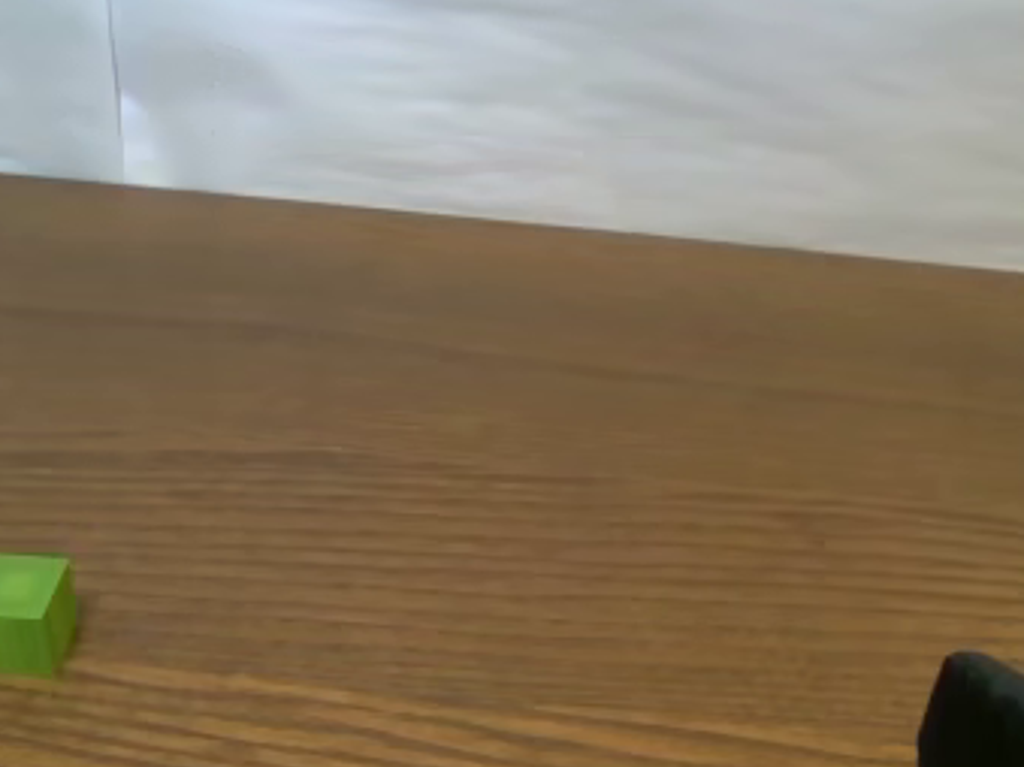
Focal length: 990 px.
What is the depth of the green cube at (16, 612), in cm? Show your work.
True span ≈ 3.5 cm
Opposite edges: (13, 670), (19, 556)
Apparent span = sqrt((19 - 13)^2 + (670 - 556)^2) = 114 px
Depth = focal length * true span / apparent span = 990 * 3.5 / 114 = 30.4 cm
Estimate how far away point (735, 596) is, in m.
0.36
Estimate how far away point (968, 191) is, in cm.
60.9
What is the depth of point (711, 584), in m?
0.37
